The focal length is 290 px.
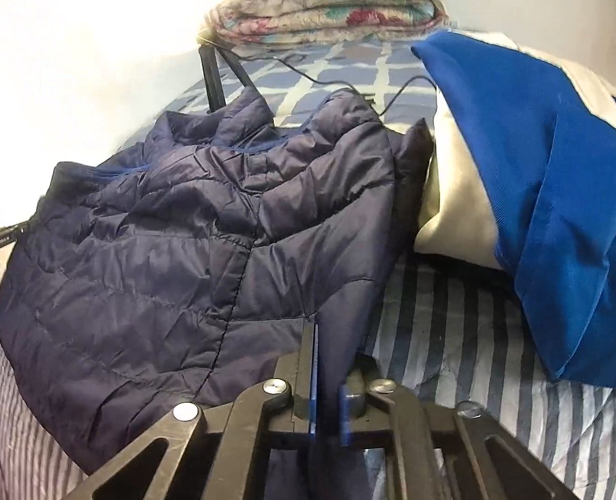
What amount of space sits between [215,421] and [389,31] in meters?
0.943

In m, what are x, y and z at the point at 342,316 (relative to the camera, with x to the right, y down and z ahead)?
(0.013, 0.026, 0.107)

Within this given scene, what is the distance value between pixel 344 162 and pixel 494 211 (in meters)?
0.090

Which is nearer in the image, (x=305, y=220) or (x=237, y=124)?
(x=305, y=220)

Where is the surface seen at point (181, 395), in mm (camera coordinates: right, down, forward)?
(-68, 77, 126)

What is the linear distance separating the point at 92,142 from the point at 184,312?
2.114 ft

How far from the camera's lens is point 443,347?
0.496ft

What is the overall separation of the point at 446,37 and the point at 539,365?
220 millimetres

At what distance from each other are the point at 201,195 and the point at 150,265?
63 millimetres

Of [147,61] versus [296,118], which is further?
[147,61]

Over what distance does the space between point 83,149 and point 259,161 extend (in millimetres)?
599

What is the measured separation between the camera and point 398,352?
0.512ft

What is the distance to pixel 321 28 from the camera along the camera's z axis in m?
0.685

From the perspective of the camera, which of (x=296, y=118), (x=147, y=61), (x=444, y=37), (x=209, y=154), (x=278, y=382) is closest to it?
(x=278, y=382)

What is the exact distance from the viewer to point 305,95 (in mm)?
433

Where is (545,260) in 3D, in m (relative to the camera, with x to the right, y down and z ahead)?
(0.096, 0.004, 0.086)

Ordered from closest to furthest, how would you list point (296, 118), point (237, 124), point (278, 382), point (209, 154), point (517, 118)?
point (278, 382) → point (517, 118) → point (209, 154) → point (237, 124) → point (296, 118)

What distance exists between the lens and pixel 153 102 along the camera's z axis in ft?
2.159

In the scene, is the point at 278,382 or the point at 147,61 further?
the point at 147,61

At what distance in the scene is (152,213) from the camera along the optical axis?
216mm

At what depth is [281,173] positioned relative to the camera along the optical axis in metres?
0.202

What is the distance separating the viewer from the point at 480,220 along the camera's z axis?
0.116m

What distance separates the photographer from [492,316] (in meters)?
0.153
